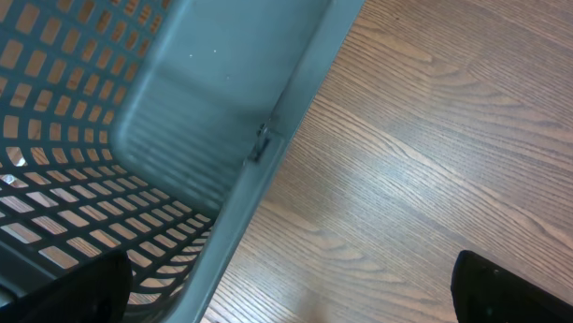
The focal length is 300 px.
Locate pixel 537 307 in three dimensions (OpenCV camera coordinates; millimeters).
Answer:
(52, 30, 62)

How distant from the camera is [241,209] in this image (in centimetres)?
14.9

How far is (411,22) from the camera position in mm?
421

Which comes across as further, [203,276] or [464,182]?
[464,182]

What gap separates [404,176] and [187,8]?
0.403m

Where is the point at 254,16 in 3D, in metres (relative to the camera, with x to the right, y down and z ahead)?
(-0.046, -0.213, 0.443)

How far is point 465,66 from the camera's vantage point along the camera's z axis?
1.346ft

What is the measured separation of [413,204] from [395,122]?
116 mm

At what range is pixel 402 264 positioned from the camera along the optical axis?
1.358 ft

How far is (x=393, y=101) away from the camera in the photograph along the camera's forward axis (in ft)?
1.380

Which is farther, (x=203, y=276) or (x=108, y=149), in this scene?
(x=108, y=149)

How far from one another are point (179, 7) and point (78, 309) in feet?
1.578

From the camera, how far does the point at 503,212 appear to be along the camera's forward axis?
1.309 ft

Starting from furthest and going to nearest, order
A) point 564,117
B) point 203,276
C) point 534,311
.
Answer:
point 564,117
point 203,276
point 534,311

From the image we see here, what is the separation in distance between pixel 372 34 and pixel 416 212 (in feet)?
0.839

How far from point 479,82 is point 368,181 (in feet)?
0.658

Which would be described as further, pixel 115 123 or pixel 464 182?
pixel 115 123

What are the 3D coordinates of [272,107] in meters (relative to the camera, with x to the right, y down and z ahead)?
(-0.020, -0.078, 0.439)

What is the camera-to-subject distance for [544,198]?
1.289 feet

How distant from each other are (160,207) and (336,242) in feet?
0.793

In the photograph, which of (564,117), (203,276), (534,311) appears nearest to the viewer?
(534,311)

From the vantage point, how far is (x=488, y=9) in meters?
0.408

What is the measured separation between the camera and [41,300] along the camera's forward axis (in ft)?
0.205
